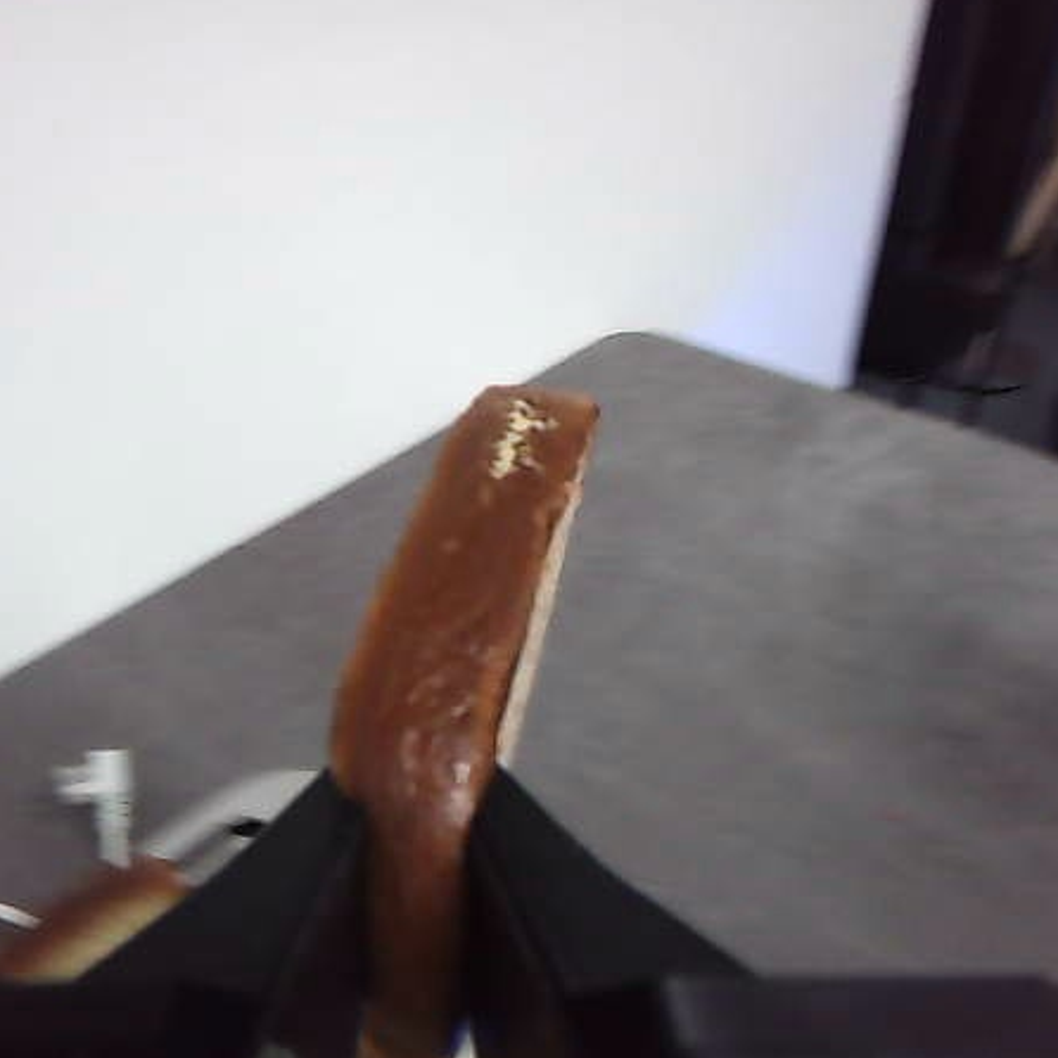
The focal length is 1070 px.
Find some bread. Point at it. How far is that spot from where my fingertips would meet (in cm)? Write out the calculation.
Where the fingertips would meet: at (411, 774), depth ≈ 13.3 cm
Bread: at (432, 691), depth ≈ 10.3 cm
Forward = object depth - fingertip depth = 10.3 - 13.3 = -3.0 cm
Right of the fingertips ≈ 0.2 cm
Down from the fingertips ≈ -1.4 cm
Distance = sqrt(forward^2 + right^2 + down^2) = sqrt((-3.0)^2 + 0.2^2 + (-1.4)^2) = 3.3 cm
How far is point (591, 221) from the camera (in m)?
1.074
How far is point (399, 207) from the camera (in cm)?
87.7
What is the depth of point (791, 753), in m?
0.691
